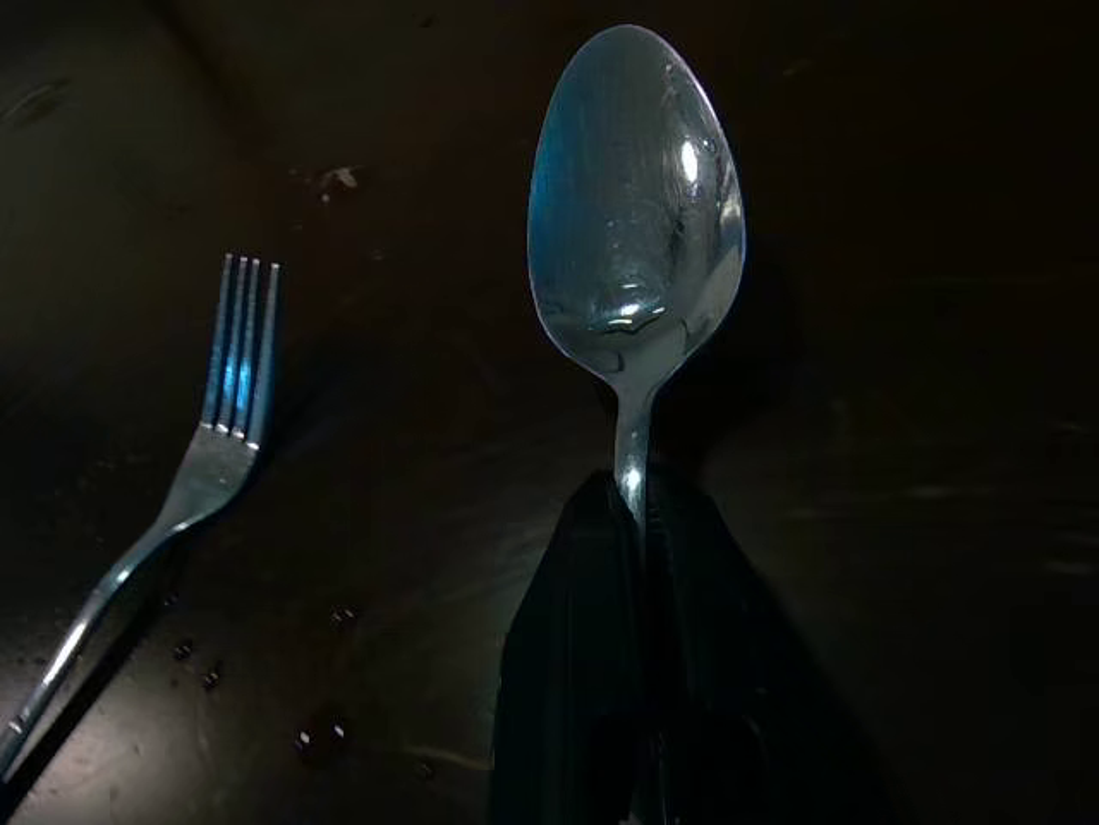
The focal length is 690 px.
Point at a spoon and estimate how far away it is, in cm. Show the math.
Location: (636, 207)
Edges: (529, 279), (739, 279)
Apparent size = 739 - 529 = 210 px
Real size ≈ 3.8 cm
Depth = focal length × real size / apparent size = 690 × 3.8 / 210 = 12.5 cm
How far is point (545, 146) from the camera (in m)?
0.130
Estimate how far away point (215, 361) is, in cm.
16.0
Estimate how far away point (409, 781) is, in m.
0.109
